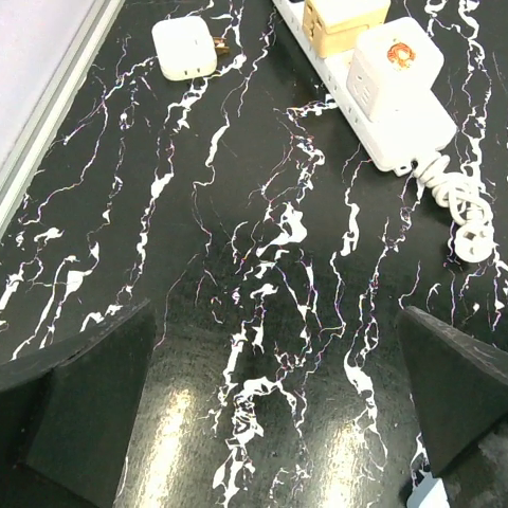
> Left or right: where is the loose white charger relative to the jaws?
[A] left [B] right
A
> Given the gripper's current pointing direction, how far ahead of the fingertips is the loose white charger?
[A] 183 millimeters [B] 341 millimeters
B
> After going 300 millimeters forward, am I still short of the white adapter?
[A] No [B] Yes
A
